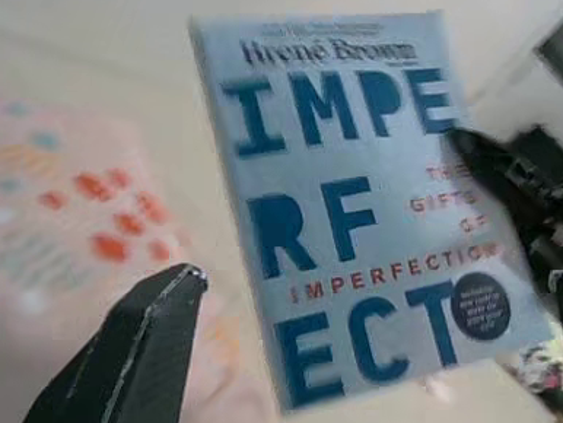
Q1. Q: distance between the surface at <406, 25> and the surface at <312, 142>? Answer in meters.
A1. 0.100 metres

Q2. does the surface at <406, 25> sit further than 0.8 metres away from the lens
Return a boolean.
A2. False

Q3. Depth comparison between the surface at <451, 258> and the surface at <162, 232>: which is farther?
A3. The surface at <162, 232>

